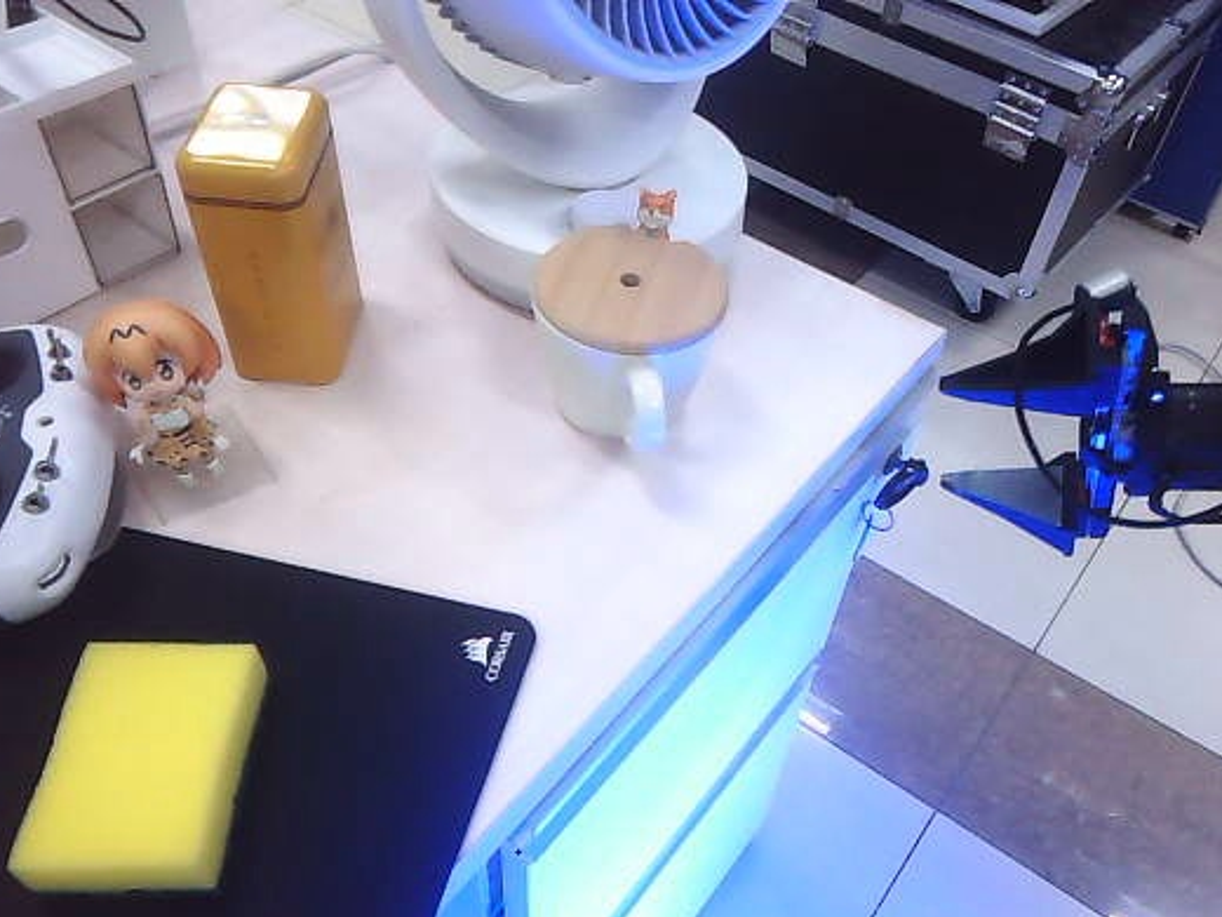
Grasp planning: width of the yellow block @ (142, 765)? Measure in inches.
around 2.9 inches
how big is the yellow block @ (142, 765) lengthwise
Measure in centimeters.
around 10.3 centimeters
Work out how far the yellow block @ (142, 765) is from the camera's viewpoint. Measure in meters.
around 0.415 meters
